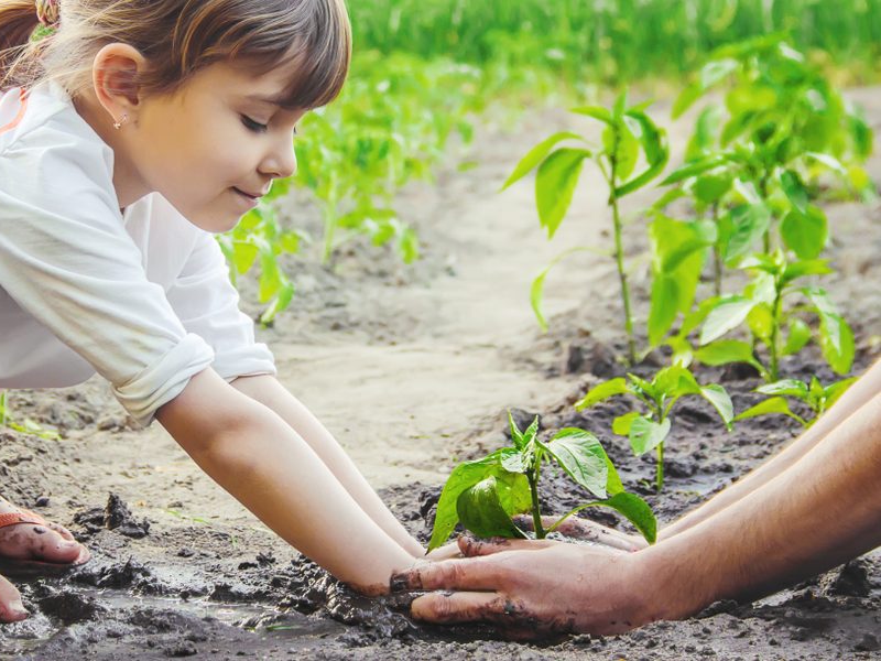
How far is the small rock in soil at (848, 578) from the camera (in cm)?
171.5
